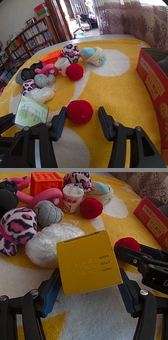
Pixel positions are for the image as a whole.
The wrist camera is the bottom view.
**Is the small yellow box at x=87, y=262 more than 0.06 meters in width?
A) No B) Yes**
A

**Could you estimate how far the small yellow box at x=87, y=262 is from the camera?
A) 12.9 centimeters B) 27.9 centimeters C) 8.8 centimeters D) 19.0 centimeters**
C

